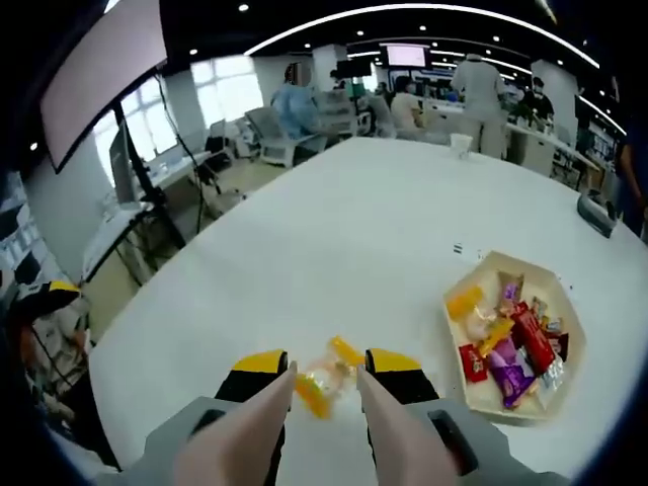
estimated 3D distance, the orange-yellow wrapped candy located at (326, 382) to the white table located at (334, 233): 9.2 inches
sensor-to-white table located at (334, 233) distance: 13.7 inches
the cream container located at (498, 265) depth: 8.3 inches
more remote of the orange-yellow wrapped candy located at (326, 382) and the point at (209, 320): the point at (209, 320)
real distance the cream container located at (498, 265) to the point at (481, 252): 2.1 inches
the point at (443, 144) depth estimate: 68.4 inches
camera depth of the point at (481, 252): 10.3 inches
